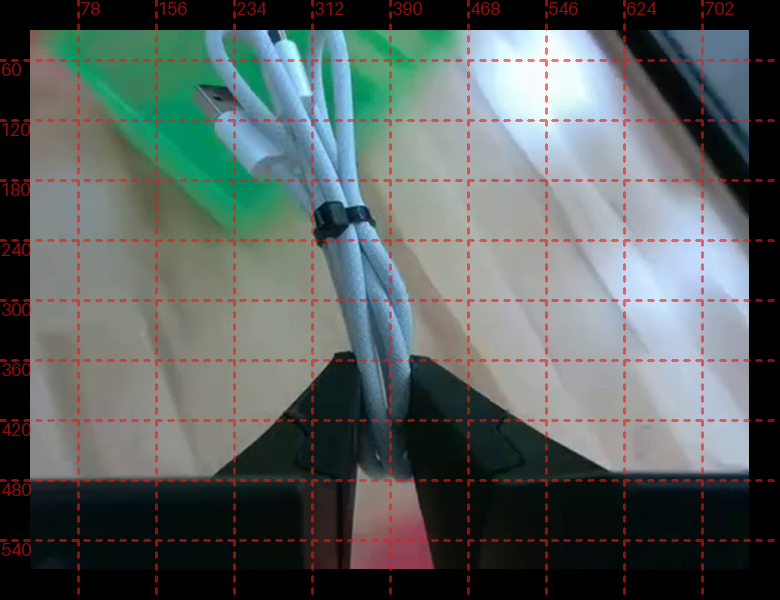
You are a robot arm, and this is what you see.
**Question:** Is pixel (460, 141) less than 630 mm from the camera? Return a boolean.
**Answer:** true

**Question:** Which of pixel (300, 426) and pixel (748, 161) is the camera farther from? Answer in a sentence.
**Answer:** Given pixel (300, 426) and pixel (748, 161), the farther one from the lens is pixel (748, 161).

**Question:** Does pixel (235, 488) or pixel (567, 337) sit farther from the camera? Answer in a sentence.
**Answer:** Comparing pixel (235, 488) with pixel (567, 337), the object at greater depth is pixel (567, 337).

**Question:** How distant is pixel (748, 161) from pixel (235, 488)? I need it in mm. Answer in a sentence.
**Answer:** Measured in 3D, the distance from pixel (235, 488) to pixel (748, 161) is 397 mm.

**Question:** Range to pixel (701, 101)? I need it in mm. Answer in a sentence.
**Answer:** Pixel (701, 101) has a depth from the camera of 344 mm.

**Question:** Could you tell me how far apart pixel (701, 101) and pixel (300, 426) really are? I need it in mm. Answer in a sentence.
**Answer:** Pixel (701, 101) and pixel (300, 426) are 383 mm apart.

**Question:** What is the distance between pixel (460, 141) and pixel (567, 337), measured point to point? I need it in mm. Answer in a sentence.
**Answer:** Between pixel (460, 141) and pixel (567, 337), the distance is 129 mm.

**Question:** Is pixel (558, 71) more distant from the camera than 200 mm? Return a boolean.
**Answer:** true

